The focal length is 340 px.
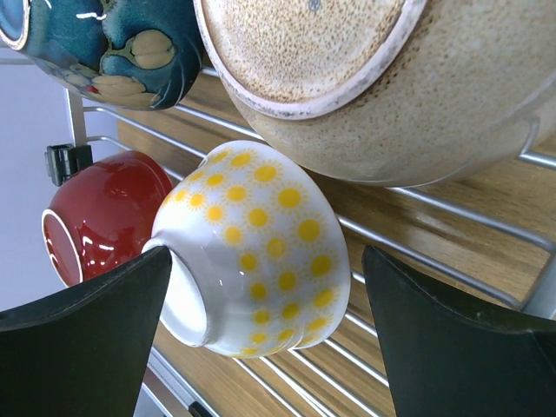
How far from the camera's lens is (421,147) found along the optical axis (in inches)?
2.89

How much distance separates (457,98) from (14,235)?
0.442 metres

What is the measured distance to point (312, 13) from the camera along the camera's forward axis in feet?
0.219

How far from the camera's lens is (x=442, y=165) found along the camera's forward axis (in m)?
0.082

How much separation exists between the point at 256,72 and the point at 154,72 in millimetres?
110

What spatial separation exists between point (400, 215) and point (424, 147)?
0.113 meters

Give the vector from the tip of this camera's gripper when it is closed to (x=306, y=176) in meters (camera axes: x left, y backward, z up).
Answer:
(-0.018, -0.005, 0.035)

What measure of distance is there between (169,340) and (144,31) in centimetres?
36.9

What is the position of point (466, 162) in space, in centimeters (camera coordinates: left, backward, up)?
(-4.6, -8.3, 1.2)

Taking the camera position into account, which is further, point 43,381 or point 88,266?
point 88,266

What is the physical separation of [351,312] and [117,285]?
15.8 cm

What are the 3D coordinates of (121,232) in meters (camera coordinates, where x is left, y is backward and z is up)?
(0.100, -0.213, -0.012)

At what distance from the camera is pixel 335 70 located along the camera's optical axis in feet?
0.219

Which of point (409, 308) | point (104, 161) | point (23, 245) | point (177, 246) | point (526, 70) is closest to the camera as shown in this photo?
point (526, 70)

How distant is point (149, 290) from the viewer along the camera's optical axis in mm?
128

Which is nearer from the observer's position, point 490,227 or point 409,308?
point 409,308

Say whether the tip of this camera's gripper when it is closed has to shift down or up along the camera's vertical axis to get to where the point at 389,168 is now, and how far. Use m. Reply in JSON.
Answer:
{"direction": "up", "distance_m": 0.029}

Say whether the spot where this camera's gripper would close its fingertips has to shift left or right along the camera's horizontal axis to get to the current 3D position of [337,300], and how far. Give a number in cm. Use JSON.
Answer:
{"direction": "right", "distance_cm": 3.3}

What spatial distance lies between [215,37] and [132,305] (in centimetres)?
8.7

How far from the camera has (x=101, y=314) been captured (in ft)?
0.307

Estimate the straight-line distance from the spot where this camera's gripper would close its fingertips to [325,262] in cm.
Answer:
2.6

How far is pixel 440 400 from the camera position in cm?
8.0

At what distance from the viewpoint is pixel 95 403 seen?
0.091 metres

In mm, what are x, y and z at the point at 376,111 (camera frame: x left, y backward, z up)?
(-19, -67, 20)

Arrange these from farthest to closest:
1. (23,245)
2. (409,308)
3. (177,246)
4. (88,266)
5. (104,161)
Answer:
(23,245) → (104,161) → (88,266) → (177,246) → (409,308)

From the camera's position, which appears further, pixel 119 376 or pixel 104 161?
pixel 104 161

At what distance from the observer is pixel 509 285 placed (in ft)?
0.511
